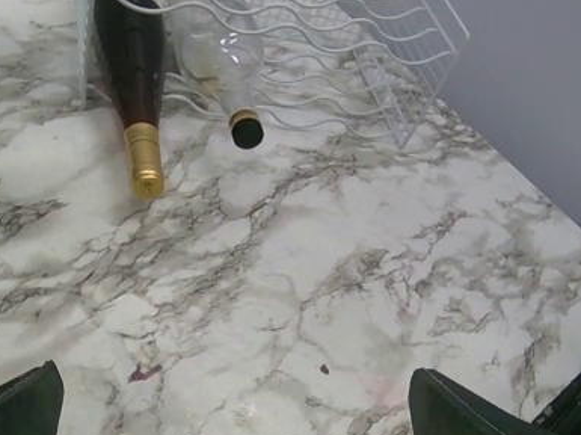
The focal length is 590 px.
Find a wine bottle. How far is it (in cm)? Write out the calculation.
Location: (130, 38)
Edge pixels: (101, 70), (163, 70)
Size in the image = 163 - 101 = 62 px
Real size ≈ 5.7 cm
Depth = focal length · real size / size in the image = 590 · 5.7 / 62 = 54.2 cm
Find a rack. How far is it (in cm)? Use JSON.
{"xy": [362, 33], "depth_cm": 84.6}
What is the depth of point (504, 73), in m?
0.78
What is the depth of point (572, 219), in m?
0.78
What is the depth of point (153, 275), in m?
0.49
